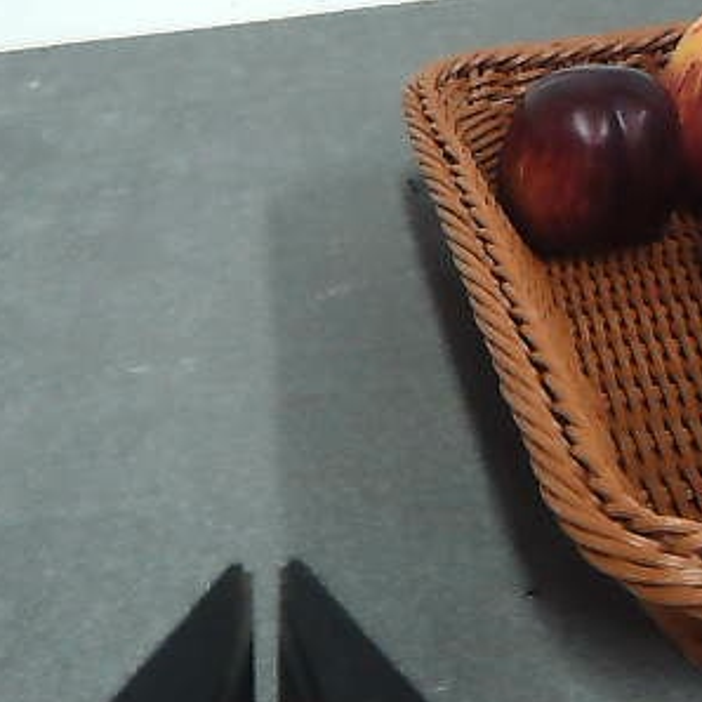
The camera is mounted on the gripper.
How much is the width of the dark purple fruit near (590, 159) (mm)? About 60 mm.
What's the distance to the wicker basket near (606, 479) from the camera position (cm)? Around 21.1 cm.
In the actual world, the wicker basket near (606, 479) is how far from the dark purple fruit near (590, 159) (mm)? That's roughly 173 mm.
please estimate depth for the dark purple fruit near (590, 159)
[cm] The dark purple fruit near (590, 159) sits about 35.5 cm away.
